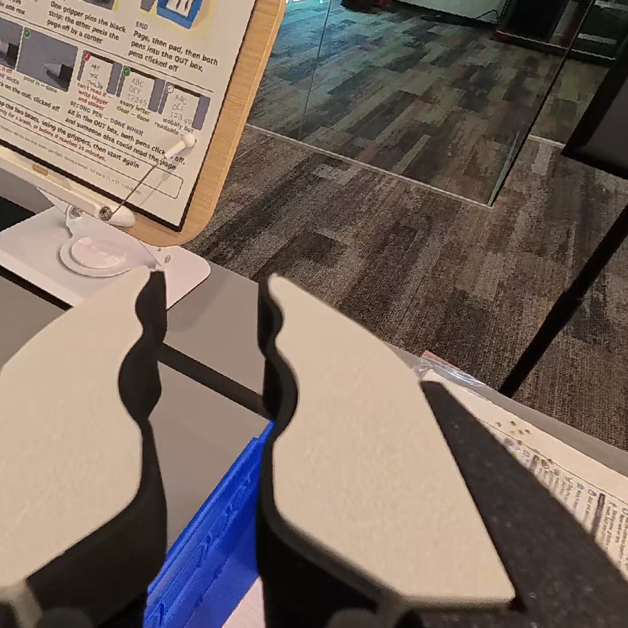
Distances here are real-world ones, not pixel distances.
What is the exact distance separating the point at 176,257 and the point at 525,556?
60.9 cm

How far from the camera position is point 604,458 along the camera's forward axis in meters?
0.574

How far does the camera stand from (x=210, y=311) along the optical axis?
1.934 feet

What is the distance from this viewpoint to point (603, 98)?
880mm

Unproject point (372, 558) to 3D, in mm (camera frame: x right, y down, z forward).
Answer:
(6, 29, 68)

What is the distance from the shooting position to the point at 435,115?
3799mm

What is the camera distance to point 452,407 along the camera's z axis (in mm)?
94

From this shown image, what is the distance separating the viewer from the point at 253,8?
39.0cm

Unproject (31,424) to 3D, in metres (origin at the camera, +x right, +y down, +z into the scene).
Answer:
(-0.042, 0.016, 0.076)

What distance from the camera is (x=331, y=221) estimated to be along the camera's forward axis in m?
2.364

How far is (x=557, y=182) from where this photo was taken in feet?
10.707

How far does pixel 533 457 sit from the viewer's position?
55.0cm

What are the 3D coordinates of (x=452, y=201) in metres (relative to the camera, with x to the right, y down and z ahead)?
(0.613, -0.527, 2.800)
